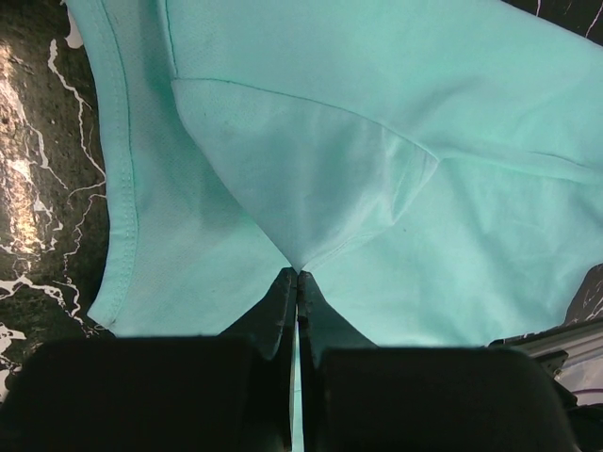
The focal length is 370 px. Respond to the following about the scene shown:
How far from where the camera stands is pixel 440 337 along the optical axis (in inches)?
15.70

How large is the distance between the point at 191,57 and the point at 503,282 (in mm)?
388

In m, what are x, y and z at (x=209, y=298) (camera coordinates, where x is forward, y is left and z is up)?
(0.246, 0.063, -0.047)

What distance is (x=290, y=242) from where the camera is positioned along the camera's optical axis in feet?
0.616

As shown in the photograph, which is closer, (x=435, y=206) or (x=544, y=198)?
(x=435, y=206)

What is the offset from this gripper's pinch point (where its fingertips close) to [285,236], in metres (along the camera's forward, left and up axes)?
(0.039, 0.007, 0.016)

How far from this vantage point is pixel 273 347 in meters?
0.070

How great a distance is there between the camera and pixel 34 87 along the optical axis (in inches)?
6.28

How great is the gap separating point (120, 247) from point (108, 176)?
0.133ft

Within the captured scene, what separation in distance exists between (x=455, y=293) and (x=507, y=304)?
107mm

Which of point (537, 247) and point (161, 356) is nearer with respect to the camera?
point (161, 356)

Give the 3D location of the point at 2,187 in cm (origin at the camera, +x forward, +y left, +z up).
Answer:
(17.1, 14.1, 2.0)

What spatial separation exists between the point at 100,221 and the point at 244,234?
8.2cm

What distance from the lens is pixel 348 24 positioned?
204 mm

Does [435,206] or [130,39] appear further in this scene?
[435,206]

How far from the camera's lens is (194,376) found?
3.2 centimetres

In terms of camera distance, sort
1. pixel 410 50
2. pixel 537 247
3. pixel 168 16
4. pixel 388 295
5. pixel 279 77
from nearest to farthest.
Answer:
1. pixel 168 16
2. pixel 279 77
3. pixel 410 50
4. pixel 388 295
5. pixel 537 247

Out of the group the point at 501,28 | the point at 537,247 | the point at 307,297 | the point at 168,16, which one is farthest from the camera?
the point at 537,247

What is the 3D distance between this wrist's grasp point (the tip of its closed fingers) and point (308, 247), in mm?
42

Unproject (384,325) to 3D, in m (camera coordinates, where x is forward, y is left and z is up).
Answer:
(0.345, -0.077, -0.090)

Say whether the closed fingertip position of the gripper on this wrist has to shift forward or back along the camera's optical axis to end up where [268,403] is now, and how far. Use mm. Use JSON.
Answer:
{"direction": "back", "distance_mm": 95}

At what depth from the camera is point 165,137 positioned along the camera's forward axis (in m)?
0.190

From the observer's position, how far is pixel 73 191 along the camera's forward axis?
0.184 meters

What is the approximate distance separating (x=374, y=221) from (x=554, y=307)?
0.417 metres

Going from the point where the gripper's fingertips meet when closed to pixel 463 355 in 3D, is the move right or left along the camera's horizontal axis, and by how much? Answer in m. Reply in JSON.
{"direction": "right", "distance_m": 0.017}

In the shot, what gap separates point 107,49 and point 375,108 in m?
0.152

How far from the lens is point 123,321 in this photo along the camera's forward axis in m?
0.222
